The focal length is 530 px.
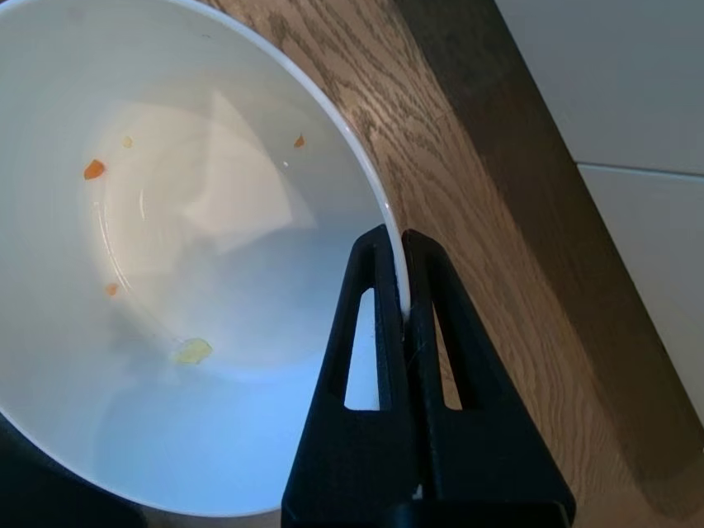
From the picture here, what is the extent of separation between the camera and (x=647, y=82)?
366 mm

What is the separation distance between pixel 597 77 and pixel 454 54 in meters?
0.210

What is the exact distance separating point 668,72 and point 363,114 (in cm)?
31.1

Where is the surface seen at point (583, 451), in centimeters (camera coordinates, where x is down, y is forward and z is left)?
(26.9, 75.4, -33.0)

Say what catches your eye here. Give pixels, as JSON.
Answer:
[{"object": "cream-white dish", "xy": [98, 236]}]

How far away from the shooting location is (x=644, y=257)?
0.519m

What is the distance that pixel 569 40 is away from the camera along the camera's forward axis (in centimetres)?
41.5

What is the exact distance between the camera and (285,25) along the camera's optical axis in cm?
54.7

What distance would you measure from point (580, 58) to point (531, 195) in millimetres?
243

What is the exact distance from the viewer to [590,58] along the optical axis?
407mm

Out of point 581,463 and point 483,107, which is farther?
point 581,463

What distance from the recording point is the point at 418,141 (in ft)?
1.972

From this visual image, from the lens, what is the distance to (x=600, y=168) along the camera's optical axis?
48.9 cm

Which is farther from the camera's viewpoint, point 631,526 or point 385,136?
point 631,526

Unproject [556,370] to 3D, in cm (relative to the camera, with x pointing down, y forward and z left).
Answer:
(14.3, 71.3, -27.5)

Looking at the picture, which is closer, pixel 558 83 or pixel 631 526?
pixel 558 83

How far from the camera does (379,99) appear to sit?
582mm

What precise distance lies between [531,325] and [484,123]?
0.267 metres
